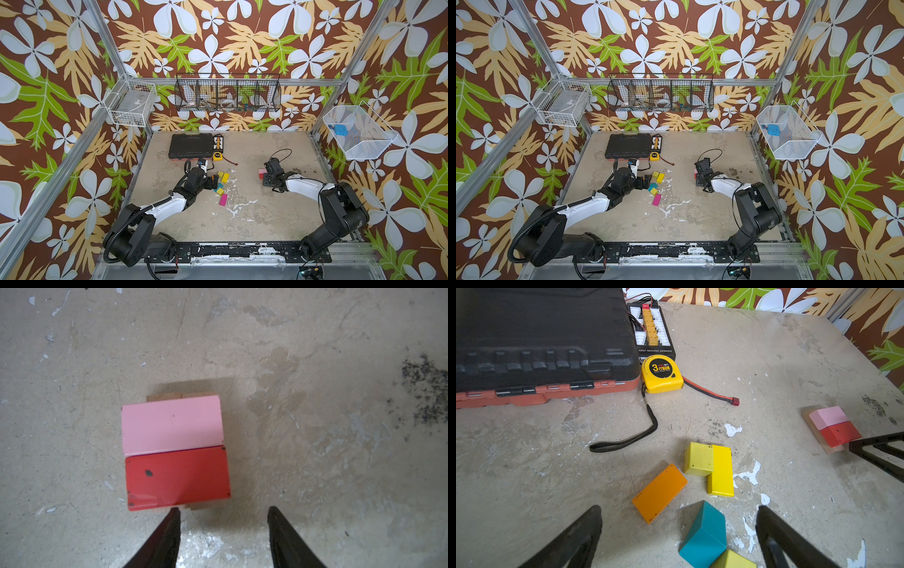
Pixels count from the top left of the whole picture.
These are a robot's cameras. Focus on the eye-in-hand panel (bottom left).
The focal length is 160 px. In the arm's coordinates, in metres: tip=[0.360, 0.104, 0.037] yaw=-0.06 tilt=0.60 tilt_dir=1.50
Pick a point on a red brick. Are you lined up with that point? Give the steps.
Red brick: at (178, 476)
Where the gripper would land if lowered straight down: (221, 502)
Offset right in the image ≈ -0.024 m
Offset up in the image ≈ 0.023 m
Image right, in the arm's axes = (cos(yaw), sin(yaw)) = (cos(-0.06), sin(-0.06)) = (0.998, -0.060)
Image up, in the arm's axes = (-sin(yaw), cos(yaw)) = (0.060, 0.998)
Move = offset right × image right + offset up × image up = -0.024 × (0.998, -0.060) + 0.023 × (0.060, 0.998) = (-0.023, 0.024) m
Goal = tip + move = (0.360, 0.104) + (-0.023, 0.024) = (0.337, 0.128) m
Length of the move = √((-0.023)² + 0.024²) = 0.033 m
Lined up (within 0.02 m)? 0.033 ≥ 0.02, so no
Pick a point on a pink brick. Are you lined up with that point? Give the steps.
Pink brick: at (172, 425)
Where the gripper would land if lowered straight down: (221, 502)
Offset right in the image ≈ -0.029 m
Offset up in the image ≈ 0.051 m
Image right, in the arm's axes = (cos(yaw), sin(yaw)) = (cos(-0.06), sin(-0.06)) = (0.998, -0.060)
Image up, in the arm's axes = (-sin(yaw), cos(yaw)) = (0.060, 0.998)
Move = offset right × image right + offset up × image up = -0.029 × (0.998, -0.060) + 0.051 × (0.060, 0.998) = (-0.026, 0.053) m
Goal = tip + move = (0.360, 0.104) + (-0.026, 0.053) = (0.334, 0.157) m
Length of the move = √((-0.026)² + 0.053²) = 0.059 m
Lined up (within 0.02 m)? 0.059 ≥ 0.02, so no
